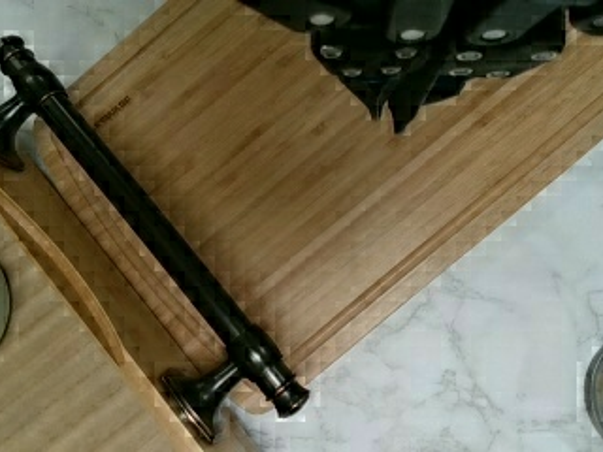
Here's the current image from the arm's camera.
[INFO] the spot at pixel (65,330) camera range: 16 inches.
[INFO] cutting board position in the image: (321,187)
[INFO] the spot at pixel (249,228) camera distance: 17 inches.
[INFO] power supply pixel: Not visible.
